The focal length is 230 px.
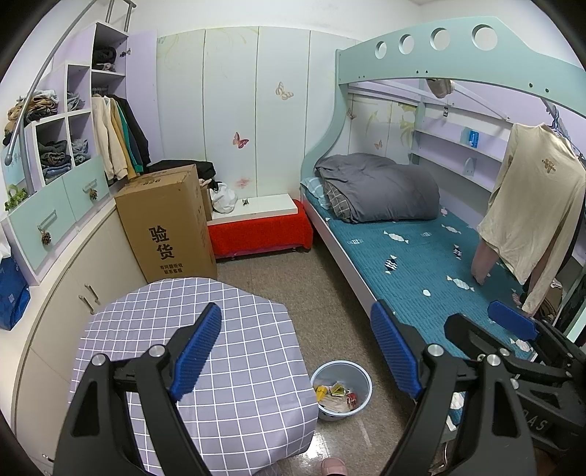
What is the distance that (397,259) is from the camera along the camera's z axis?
111.7 cm

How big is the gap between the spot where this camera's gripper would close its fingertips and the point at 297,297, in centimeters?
137.4

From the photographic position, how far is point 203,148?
5.011 feet

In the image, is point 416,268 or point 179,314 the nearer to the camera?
point 179,314

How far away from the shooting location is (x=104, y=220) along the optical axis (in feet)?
2.70

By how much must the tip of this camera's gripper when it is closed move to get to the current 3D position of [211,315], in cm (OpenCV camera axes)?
(-4.2, 0.1, -2.6)

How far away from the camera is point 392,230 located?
53.55 inches

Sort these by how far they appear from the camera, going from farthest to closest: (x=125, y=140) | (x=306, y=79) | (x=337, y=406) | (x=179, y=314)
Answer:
(x=306, y=79) → (x=125, y=140) → (x=337, y=406) → (x=179, y=314)

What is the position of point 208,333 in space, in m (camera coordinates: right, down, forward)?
(-0.043, 0.044, 0.099)

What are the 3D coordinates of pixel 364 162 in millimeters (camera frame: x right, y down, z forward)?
(566, -664, 1672)

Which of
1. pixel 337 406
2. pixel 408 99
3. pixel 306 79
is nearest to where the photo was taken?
pixel 337 406

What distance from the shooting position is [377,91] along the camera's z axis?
4.967 ft

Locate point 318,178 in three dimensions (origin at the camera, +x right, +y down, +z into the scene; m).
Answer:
(0.195, -0.541, 1.773)

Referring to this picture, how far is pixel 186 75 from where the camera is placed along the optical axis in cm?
115.7

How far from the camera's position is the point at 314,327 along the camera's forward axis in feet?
4.17

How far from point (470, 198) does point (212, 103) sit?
2.15 m

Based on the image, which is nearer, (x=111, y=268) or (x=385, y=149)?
(x=111, y=268)

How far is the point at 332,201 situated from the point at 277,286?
27.02 inches

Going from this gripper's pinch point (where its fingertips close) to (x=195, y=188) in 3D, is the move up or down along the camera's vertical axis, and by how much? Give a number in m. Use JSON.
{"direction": "up", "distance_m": 0.358}

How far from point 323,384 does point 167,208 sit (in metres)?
1.14

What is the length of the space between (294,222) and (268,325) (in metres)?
1.25

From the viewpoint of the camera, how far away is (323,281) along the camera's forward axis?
159.8cm

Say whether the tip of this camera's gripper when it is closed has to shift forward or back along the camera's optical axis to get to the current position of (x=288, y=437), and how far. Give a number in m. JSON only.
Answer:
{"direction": "forward", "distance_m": 0.145}

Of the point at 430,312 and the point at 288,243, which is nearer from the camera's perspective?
the point at 430,312

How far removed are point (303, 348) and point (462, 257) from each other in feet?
3.60

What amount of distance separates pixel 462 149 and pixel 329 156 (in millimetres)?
1156

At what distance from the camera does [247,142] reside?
5.246 ft
